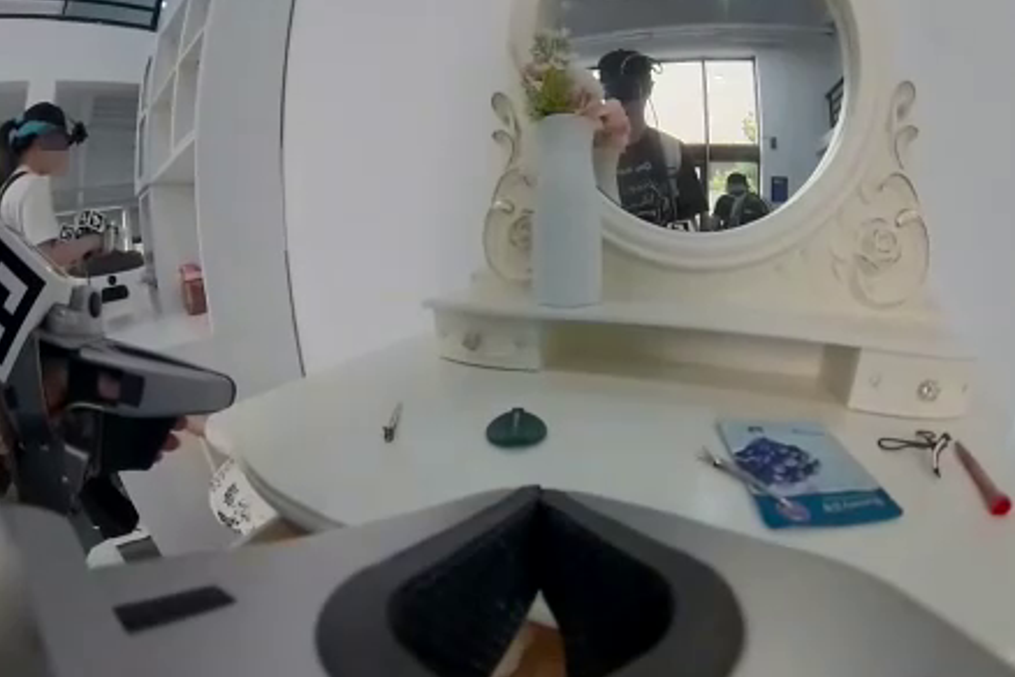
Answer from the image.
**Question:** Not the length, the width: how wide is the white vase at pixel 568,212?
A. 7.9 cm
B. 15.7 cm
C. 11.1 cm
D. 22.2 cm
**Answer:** A.

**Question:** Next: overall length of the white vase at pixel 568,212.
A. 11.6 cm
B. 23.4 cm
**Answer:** B.

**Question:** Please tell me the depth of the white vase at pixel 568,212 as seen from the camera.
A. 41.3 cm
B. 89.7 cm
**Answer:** A.

